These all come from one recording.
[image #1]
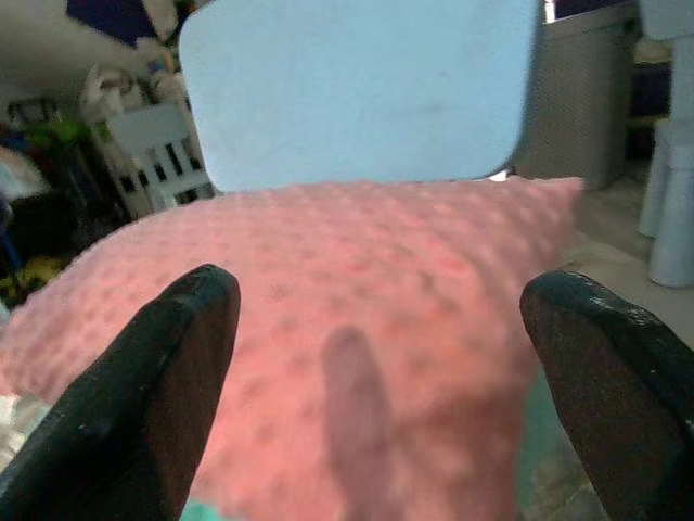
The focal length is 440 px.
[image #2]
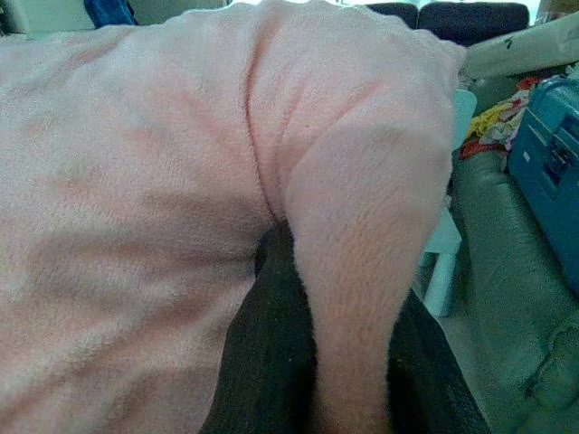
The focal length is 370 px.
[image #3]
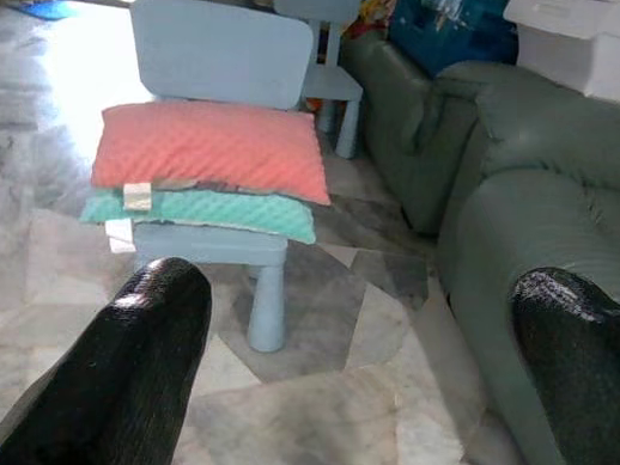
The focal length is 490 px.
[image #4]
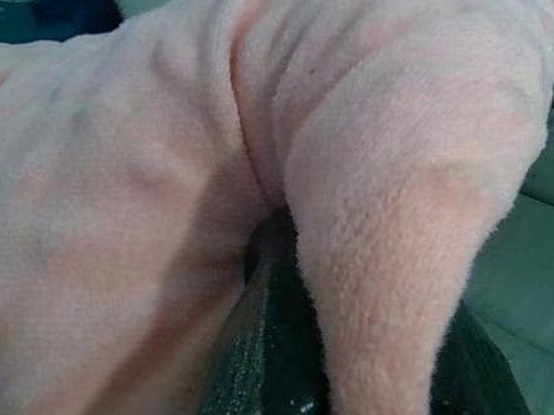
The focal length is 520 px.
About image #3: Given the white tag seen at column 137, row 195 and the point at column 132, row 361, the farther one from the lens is the white tag seen at column 137, row 195.
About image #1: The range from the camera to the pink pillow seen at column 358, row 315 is 0.172 m.
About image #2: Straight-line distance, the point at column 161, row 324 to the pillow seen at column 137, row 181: 0.035 m.
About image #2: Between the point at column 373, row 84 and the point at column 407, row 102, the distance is 0.010 m.
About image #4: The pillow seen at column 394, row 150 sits 0.062 m from the camera.
